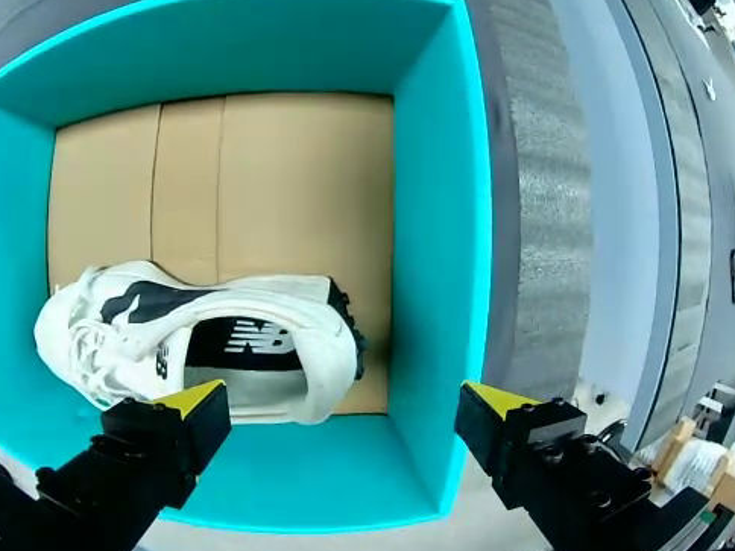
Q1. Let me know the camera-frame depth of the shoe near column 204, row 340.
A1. The camera is 20.2 centimetres from the shoe near column 204, row 340.

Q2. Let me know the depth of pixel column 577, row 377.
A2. The camera is 33.2 centimetres from pixel column 577, row 377.

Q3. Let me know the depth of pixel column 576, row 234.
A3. The camera is 30.9 centimetres from pixel column 576, row 234.

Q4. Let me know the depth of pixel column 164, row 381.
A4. The camera is 14.0 centimetres from pixel column 164, row 381.

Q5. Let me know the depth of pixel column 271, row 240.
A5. The camera is 24.5 centimetres from pixel column 271, row 240.

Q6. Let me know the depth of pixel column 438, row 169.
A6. The camera is 17.0 centimetres from pixel column 438, row 169.

